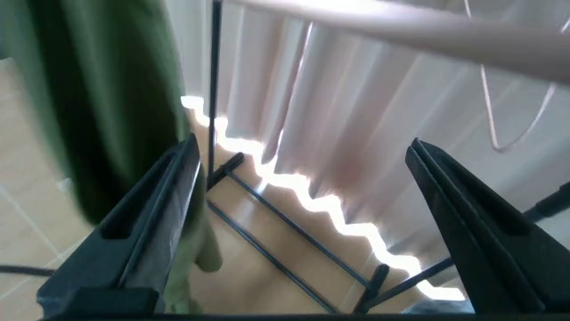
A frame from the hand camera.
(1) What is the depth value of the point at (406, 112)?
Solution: 76.9 centimeters
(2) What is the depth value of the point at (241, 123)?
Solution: 119.8 centimeters
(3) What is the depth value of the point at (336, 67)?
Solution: 79.1 centimeters
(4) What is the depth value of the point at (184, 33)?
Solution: 102.4 centimeters
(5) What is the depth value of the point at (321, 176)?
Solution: 114.6 centimeters
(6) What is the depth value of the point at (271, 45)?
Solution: 84.7 centimeters
